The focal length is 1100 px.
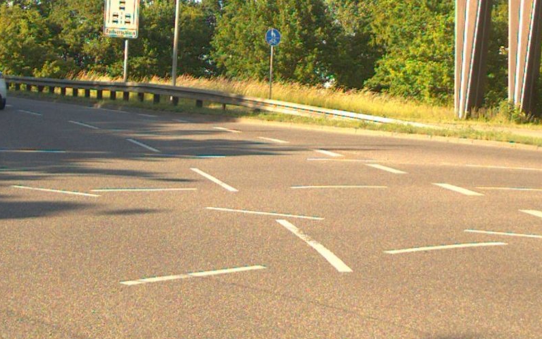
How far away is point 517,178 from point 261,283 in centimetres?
1078

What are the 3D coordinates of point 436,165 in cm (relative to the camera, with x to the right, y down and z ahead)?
(297, -8, 2009)

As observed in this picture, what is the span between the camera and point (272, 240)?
10661 mm

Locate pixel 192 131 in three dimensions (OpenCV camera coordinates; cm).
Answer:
(-189, -86, 2635)

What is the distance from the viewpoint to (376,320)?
7289 mm

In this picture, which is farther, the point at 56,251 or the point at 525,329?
the point at 56,251

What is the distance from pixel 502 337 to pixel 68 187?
28.3 feet

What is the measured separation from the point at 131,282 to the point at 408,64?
241 feet

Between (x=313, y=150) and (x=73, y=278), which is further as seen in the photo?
(x=313, y=150)

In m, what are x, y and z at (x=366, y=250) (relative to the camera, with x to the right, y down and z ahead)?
(0.88, 0.71, 10.37)

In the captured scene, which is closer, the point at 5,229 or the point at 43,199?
the point at 5,229

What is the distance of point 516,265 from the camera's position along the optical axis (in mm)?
9767

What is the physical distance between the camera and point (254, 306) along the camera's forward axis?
7.55 m

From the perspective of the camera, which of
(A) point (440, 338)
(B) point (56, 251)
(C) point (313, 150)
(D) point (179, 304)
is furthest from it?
(C) point (313, 150)

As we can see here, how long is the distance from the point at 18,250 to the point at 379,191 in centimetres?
711

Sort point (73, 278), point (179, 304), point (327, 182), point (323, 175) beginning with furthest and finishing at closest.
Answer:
1. point (323, 175)
2. point (327, 182)
3. point (73, 278)
4. point (179, 304)

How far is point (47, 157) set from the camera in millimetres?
18532

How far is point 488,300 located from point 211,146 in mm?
14623

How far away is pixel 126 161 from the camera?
727 inches

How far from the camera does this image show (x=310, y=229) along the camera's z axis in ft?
37.7

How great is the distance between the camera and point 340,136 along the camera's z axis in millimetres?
26956

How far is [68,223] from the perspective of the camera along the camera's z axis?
11.3 meters

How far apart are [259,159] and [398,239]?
883cm
